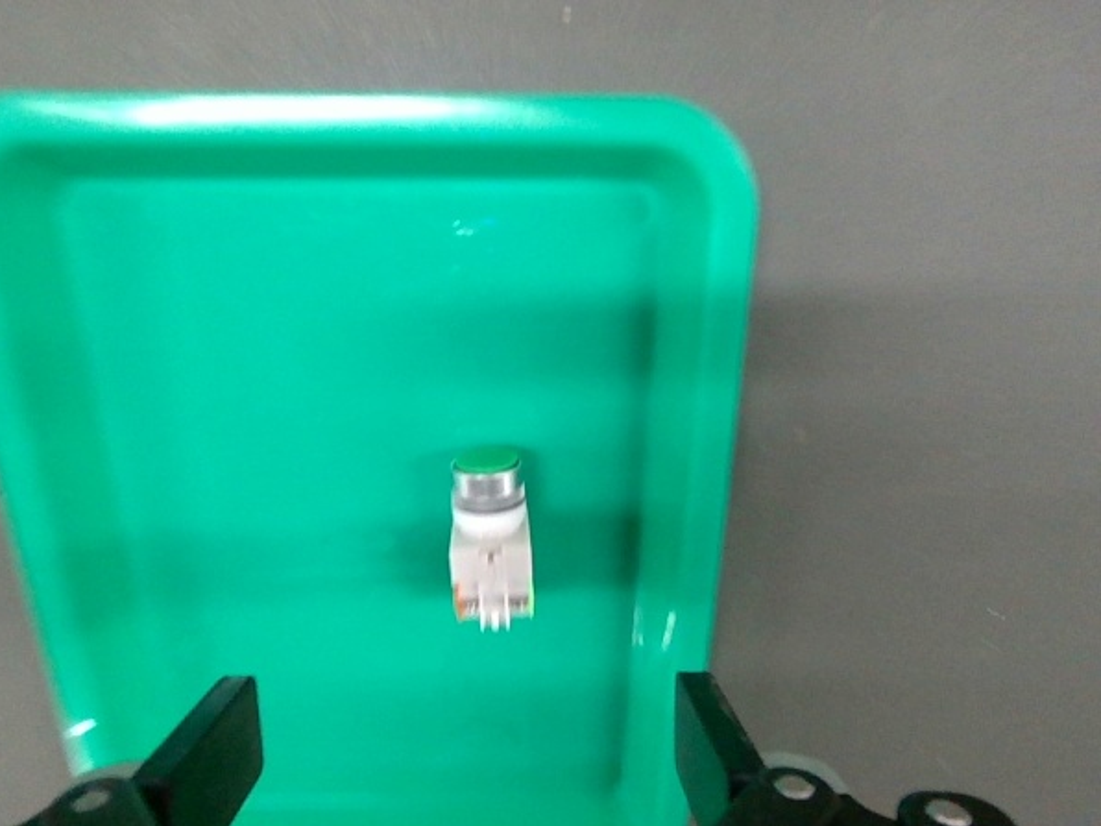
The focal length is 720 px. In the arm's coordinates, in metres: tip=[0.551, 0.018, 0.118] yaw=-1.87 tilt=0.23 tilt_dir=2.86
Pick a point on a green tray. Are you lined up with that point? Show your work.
Green tray: pixel (713, 278)
Spot straight below the gripper: (485, 532)
Offset right in the picture ≈ 0.078 m
Offset up in the picture ≈ 0.089 m
Picture right, in the arm's axes = (cos(yaw), sin(yaw)) = (cos(-1.87), sin(-1.87)) = (-0.295, -0.956)
Picture up, in the arm's axes = (-sin(yaw), cos(yaw)) = (0.956, -0.295)
Move = offset right × picture right + offset up × picture up = 0.078 × (-0.295, -0.956) + 0.089 × (0.956, -0.295) = (0.062, -0.101) m
New position = tip + move = (0.551, 0.018) + (0.062, -0.101) = (0.613, -0.083) m
Length of the move = √(0.062² + (-0.101)²) = 0.119 m
Lined up (within 0.02 m)? 0.119 ≥ 0.02, so no
